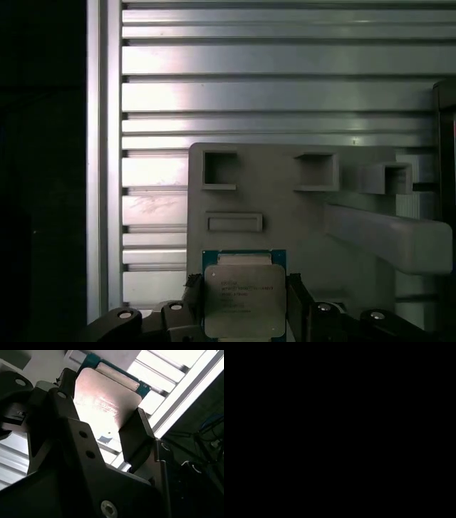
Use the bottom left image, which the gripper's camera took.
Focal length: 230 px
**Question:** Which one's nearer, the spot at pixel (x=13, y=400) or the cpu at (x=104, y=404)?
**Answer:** the spot at pixel (x=13, y=400)

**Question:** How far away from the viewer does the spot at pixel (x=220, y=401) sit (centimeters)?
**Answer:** 129.7 cm

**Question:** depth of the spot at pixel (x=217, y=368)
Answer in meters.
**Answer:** 0.293 m

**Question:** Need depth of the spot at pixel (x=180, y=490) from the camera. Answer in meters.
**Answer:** 0.095 m

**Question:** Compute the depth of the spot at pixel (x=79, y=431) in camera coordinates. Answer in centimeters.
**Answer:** 8.9 cm

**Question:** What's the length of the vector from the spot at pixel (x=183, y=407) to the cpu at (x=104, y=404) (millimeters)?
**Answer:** 202 mm

